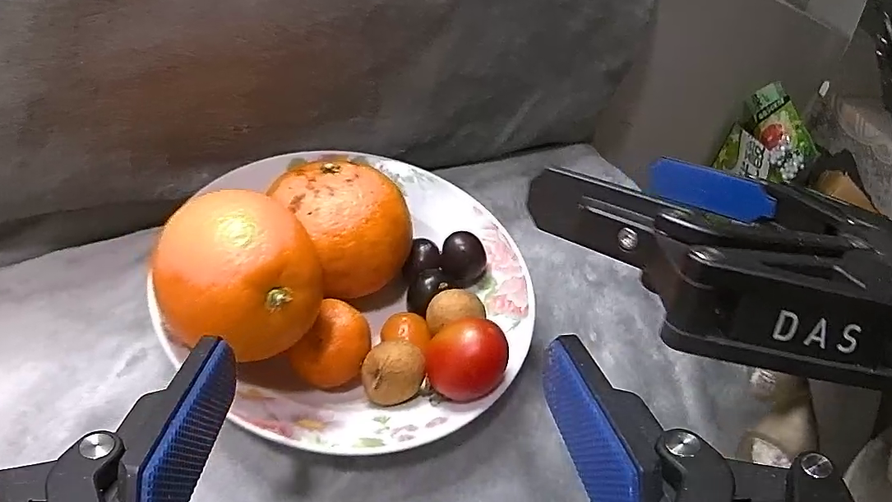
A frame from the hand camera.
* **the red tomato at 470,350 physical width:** 3.1 centimeters
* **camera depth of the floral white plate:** 18.2 centimeters
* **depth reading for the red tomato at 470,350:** 18.1 centimeters
